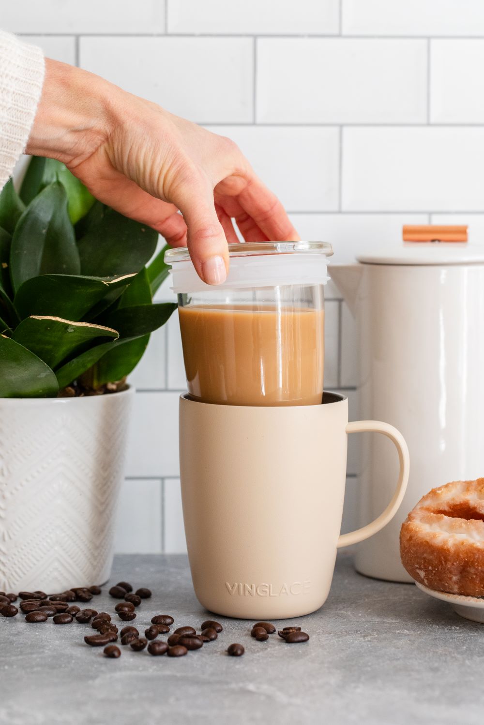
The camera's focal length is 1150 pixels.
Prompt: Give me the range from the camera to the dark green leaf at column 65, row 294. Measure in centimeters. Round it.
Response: ~63 centimeters

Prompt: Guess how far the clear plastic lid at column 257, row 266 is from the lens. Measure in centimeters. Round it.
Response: ~61 centimeters

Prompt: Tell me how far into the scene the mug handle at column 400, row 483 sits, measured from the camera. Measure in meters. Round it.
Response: ~0.66 meters

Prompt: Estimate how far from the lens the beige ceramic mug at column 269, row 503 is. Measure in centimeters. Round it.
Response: ~61 centimeters

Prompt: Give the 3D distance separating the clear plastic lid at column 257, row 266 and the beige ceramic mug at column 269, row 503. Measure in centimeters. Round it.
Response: ~13 centimeters

